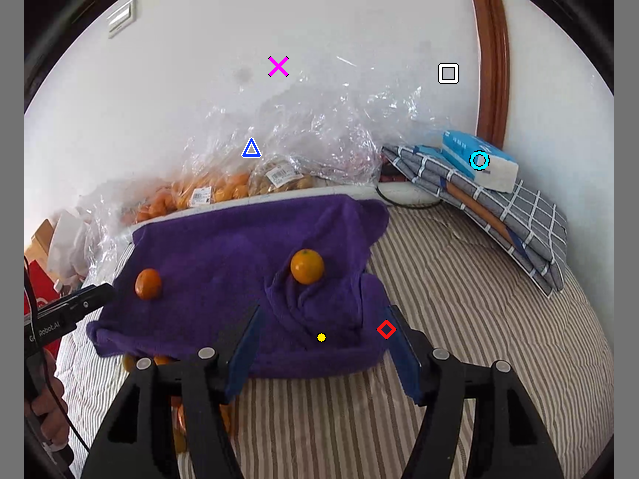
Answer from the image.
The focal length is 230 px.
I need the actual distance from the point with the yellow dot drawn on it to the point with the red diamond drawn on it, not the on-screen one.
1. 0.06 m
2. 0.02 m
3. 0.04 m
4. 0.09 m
4.
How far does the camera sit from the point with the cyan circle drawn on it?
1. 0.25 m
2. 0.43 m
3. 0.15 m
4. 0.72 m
1.
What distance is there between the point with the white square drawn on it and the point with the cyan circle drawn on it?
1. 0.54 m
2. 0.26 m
2.
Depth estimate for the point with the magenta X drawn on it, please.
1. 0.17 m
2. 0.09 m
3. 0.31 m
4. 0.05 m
3.
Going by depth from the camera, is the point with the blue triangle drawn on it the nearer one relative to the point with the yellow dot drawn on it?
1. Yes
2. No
2.
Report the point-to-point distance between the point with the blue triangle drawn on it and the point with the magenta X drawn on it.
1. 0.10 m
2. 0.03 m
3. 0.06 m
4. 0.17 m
4.
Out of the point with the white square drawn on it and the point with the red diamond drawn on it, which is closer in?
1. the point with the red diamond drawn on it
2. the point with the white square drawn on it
1.
